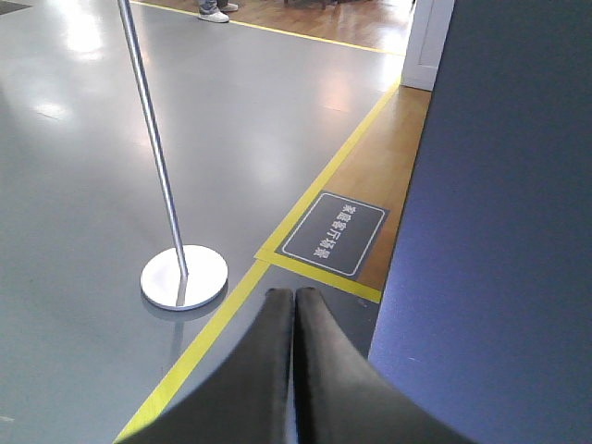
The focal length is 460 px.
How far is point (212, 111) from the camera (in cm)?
260.7
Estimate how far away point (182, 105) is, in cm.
264.9
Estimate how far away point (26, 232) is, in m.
1.721
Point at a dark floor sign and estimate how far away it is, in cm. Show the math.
Position in the image: (331, 238)
Opposite edges: (300, 220), (370, 244)
Size in pixels = √((370 − 300)² + (244 − 220)²) = 74 px
Physical size ≈ 29.3 cm
Distance from the camera = focal length × physical size / size in pixels = 460 × 29.3 / 74 = 182.1 cm
